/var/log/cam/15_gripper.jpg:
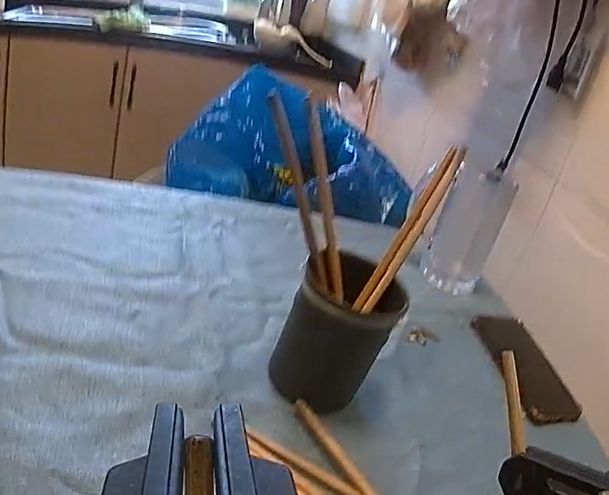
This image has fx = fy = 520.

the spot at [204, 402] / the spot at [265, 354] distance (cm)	8.2
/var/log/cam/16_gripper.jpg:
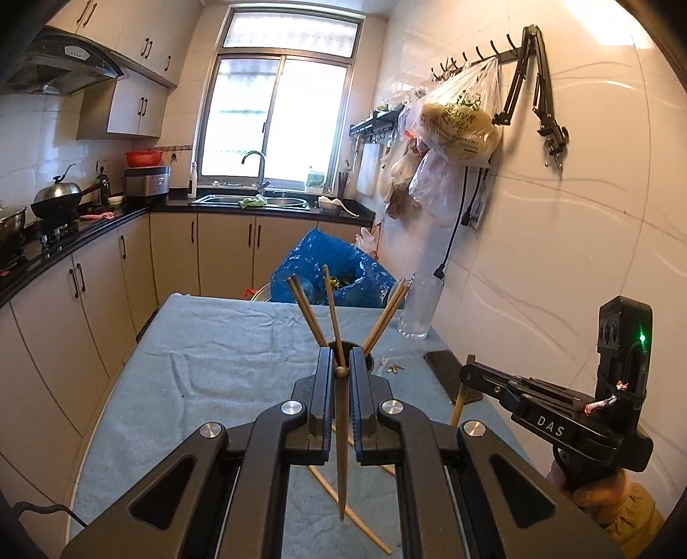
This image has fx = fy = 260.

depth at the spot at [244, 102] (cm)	165.2
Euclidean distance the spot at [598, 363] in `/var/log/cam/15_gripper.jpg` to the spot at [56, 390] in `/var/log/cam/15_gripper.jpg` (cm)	64.1
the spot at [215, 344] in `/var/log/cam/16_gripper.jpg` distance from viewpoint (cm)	47.5
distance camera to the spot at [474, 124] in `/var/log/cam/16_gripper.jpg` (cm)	52.2
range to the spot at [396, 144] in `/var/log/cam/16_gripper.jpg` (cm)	115.9
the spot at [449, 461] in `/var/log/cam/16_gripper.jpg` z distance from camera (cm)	6.2
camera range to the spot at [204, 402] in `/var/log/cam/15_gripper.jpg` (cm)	35.5
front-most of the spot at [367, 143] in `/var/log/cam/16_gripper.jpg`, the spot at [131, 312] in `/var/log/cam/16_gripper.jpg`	spot at [131, 312] in `/var/log/cam/16_gripper.jpg`
